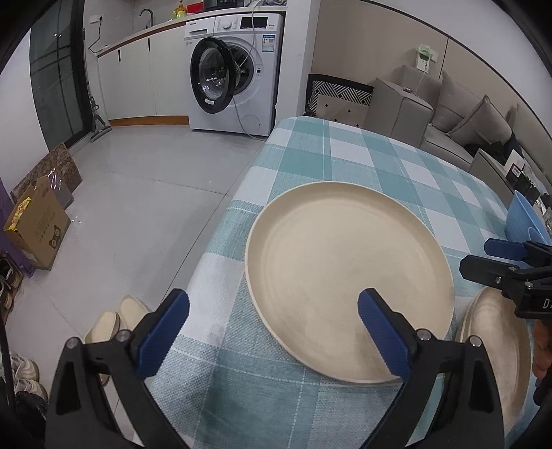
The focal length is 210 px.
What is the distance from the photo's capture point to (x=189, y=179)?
100.8cm

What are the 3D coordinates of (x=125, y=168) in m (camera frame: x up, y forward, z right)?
(0.390, 1.058, -0.950)

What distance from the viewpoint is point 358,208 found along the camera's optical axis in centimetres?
22.1

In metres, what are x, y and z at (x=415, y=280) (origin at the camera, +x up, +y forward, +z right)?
(-0.050, 0.169, 0.138)

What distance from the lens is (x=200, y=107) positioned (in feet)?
3.929

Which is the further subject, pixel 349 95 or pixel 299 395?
pixel 349 95

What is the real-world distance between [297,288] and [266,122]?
1274 millimetres

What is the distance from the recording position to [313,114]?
1568mm

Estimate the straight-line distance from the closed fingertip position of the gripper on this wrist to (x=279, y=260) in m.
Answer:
0.045

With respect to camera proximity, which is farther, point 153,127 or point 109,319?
point 153,127

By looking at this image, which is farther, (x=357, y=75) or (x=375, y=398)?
(x=357, y=75)

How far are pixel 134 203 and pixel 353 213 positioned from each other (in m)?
1.012

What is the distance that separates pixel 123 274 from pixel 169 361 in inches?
28.08

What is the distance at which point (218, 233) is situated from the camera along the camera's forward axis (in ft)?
0.646

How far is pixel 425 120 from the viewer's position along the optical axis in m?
0.729

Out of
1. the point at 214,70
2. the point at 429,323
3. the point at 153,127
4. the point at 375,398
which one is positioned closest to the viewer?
the point at 375,398

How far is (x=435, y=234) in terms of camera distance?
223mm

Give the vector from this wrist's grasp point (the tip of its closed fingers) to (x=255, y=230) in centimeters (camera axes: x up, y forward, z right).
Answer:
(3.4, 3.9, -1.5)

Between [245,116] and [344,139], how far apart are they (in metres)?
1.038

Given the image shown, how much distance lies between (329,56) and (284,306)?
1789mm

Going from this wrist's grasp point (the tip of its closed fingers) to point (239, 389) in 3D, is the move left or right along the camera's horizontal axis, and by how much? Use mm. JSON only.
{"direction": "left", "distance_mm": 23}

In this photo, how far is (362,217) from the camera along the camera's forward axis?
0.706 ft

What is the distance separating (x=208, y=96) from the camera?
1.045m

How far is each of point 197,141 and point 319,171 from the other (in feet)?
4.130

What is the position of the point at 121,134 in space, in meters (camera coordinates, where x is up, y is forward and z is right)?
(0.868, 1.408, -1.397)

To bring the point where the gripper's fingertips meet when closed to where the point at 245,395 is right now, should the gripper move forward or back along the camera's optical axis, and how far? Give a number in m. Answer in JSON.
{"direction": "back", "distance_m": 0.023}

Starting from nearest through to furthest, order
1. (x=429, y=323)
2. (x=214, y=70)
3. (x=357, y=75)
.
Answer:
(x=429, y=323), (x=214, y=70), (x=357, y=75)
